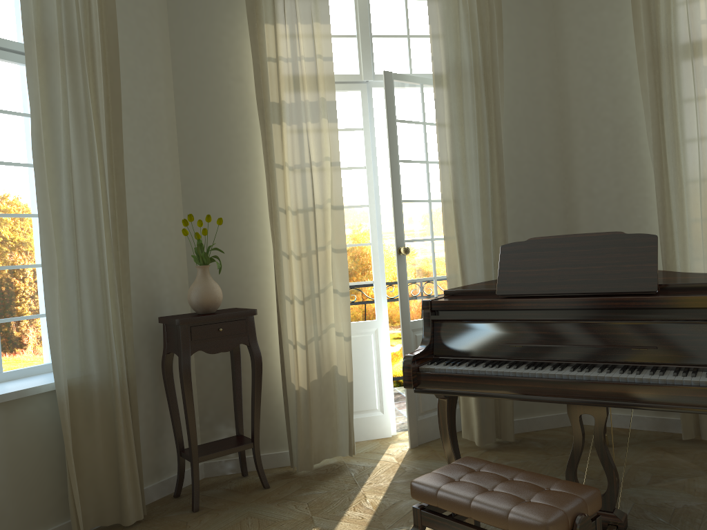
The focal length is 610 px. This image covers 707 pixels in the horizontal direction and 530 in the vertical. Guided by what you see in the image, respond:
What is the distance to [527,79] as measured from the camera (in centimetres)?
456

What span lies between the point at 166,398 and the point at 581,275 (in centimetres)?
259

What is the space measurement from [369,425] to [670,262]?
2412 millimetres

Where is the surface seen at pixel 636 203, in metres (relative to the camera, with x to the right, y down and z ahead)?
(2.02, -0.44, 4.37)

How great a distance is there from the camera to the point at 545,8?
4587mm

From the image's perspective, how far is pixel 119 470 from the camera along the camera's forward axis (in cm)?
333

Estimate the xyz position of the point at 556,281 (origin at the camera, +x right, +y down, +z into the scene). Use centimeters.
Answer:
(95, 8, 286)

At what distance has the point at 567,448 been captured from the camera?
4.15 meters

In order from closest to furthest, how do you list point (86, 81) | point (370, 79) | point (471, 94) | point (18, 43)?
point (86, 81), point (18, 43), point (471, 94), point (370, 79)

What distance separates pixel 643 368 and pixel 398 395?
11.9ft

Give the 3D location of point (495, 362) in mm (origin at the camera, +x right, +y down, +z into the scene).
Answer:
(670, 461, 2892)

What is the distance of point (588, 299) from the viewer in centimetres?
271

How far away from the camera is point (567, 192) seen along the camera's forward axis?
4.62m

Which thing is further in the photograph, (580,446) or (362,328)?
(362,328)

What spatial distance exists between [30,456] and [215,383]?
123cm

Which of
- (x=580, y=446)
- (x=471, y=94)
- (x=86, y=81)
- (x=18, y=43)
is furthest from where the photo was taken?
(x=471, y=94)

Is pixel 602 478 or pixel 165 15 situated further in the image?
pixel 165 15

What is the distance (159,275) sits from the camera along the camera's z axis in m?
3.87

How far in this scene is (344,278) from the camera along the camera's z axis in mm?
4101

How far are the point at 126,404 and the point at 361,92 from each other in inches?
108

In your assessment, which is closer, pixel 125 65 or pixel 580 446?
pixel 580 446

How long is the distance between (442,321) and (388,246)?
876 cm

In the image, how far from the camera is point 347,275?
4.11 metres
